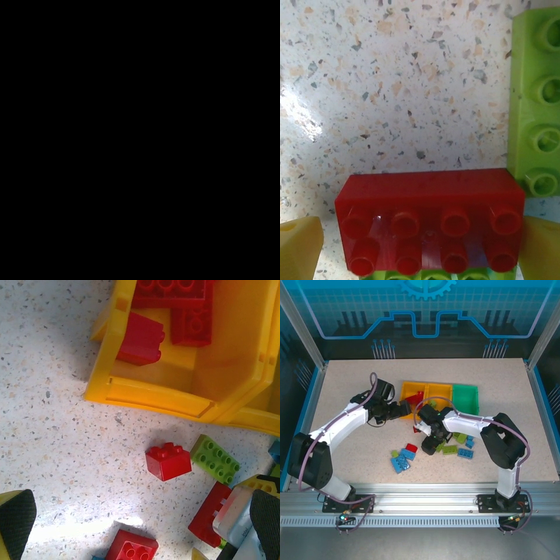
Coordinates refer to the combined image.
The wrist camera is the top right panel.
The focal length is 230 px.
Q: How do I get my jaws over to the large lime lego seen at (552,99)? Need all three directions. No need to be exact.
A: 2 inches right; 2 inches up; 0 inches forward.
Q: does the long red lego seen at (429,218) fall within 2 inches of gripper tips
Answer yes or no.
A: Yes.
